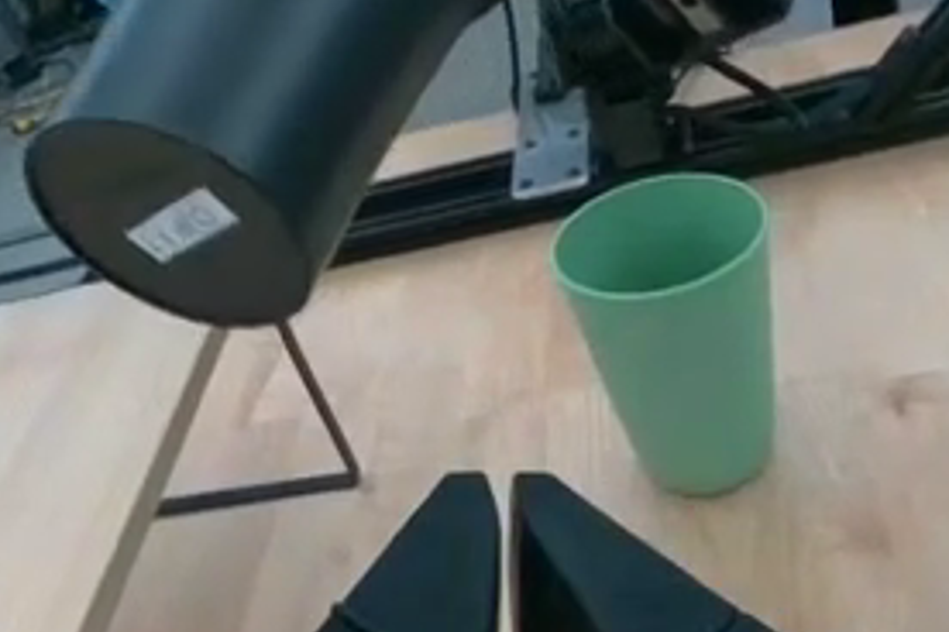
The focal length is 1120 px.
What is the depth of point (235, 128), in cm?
19.6
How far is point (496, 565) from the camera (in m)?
0.085
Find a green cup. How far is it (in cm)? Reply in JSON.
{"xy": [672, 328], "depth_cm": 42.1}
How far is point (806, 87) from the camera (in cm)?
70.6
